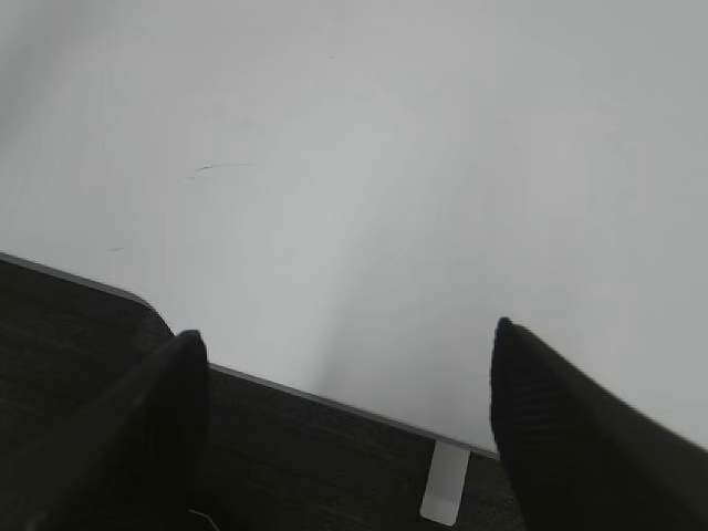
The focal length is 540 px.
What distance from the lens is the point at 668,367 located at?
0.32 meters

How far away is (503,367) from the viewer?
111mm

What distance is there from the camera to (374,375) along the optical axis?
0.30 meters

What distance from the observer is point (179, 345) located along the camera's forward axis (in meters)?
0.11

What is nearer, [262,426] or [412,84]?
[412,84]

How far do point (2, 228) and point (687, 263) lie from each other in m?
0.43

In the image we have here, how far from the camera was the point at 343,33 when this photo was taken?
429mm

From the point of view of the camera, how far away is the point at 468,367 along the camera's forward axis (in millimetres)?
310

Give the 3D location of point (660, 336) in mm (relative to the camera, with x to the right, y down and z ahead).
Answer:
(181, 54, 326)

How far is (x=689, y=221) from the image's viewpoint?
36.5cm

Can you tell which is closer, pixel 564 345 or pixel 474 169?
pixel 564 345

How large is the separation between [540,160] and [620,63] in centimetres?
12.6

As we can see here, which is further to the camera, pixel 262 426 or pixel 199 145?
pixel 262 426

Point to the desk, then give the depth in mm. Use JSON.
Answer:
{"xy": [387, 166], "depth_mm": 372}

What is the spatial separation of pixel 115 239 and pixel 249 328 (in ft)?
0.33

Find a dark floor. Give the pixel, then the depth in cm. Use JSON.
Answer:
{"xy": [66, 333], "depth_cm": 109.9}

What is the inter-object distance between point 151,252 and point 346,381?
0.14 m

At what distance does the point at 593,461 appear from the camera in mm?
76

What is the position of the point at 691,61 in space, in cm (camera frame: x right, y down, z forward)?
(26.8, -14.7, 43.7)
